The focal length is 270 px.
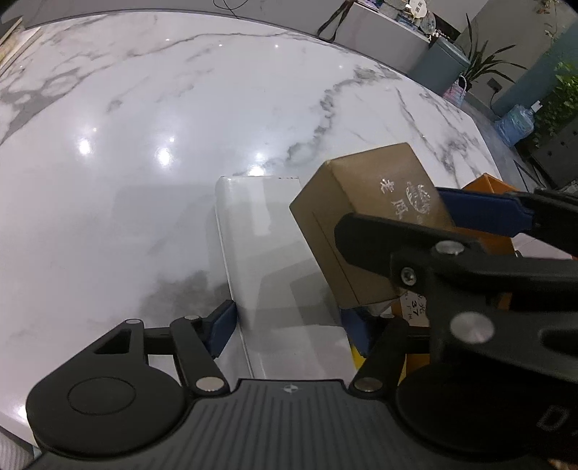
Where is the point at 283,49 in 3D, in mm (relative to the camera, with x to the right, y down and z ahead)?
(-10, -279, 323)

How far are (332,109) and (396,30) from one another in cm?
151.3

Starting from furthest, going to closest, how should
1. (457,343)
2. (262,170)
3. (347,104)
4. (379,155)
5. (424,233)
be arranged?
(347,104)
(262,170)
(379,155)
(424,233)
(457,343)

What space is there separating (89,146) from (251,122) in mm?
154

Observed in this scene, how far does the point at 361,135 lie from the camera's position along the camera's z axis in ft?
0.935

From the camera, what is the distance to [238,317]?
136 mm

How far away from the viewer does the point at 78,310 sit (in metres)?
0.133

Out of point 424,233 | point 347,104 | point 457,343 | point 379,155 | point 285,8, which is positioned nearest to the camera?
point 457,343

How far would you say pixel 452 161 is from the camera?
345 mm

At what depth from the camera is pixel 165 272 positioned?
6.45 inches

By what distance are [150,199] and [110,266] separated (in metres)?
0.058

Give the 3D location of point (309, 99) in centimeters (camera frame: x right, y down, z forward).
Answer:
(2.3, -16.4, 28.3)

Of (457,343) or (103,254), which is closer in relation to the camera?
(457,343)

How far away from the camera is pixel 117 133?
189mm

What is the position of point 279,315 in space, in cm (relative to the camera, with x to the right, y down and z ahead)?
(-0.6, 3.8, 13.4)

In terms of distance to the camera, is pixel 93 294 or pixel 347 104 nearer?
pixel 93 294

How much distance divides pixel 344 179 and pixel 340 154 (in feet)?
0.573

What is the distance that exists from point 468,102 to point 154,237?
2.607m

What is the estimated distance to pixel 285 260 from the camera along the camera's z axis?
0.147 metres

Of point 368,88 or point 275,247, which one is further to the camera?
point 368,88

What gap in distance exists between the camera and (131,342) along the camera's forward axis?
0.243 feet

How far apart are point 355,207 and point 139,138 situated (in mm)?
197

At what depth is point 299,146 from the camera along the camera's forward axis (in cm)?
24.5
